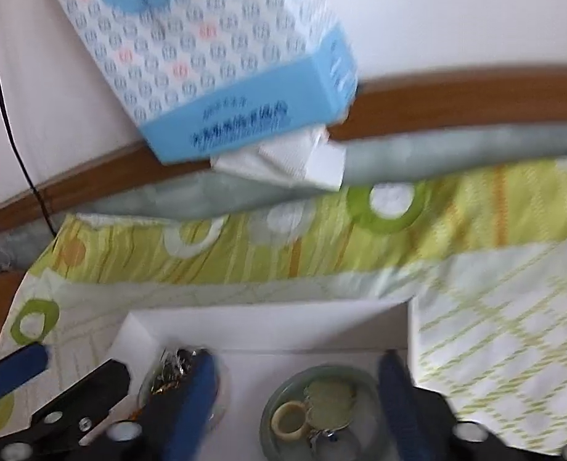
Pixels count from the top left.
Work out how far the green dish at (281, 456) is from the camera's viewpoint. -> 6.6 in
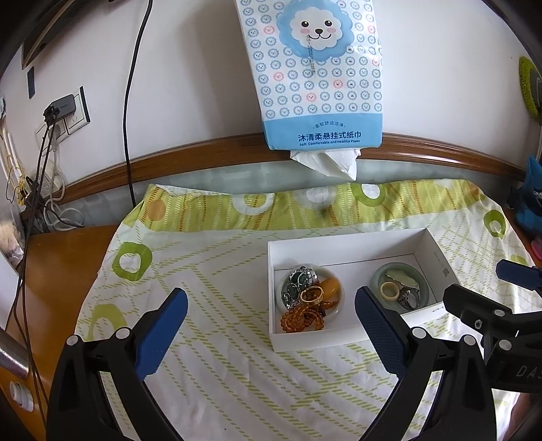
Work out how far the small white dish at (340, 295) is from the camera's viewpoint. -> 7.3 in
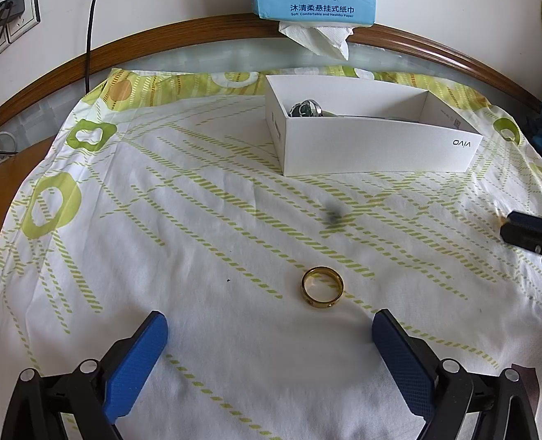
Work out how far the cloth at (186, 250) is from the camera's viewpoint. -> 5.3 in
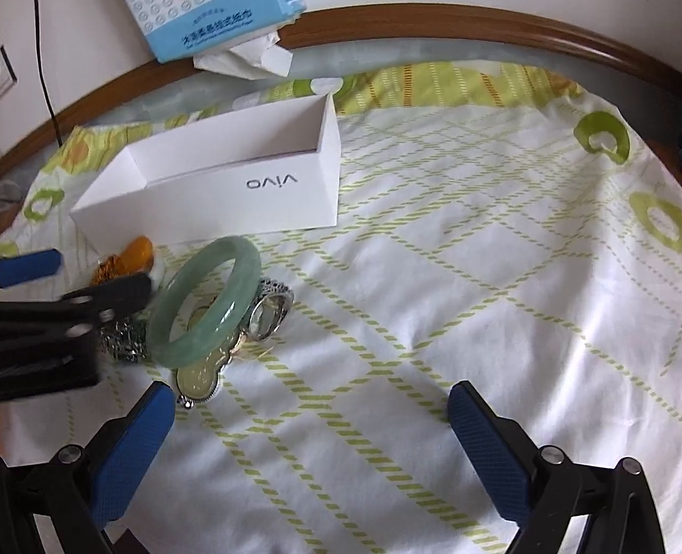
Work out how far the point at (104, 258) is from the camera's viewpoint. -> 7.8 in
